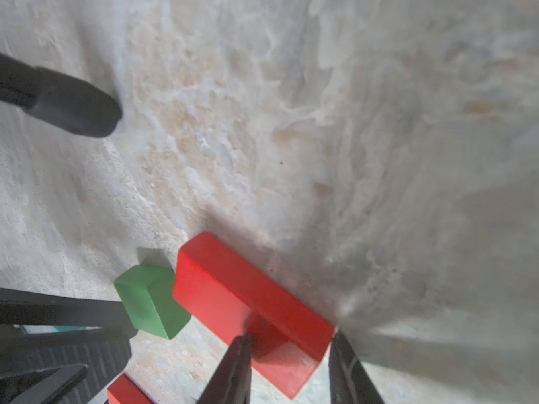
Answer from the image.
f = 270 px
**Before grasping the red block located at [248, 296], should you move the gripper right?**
no

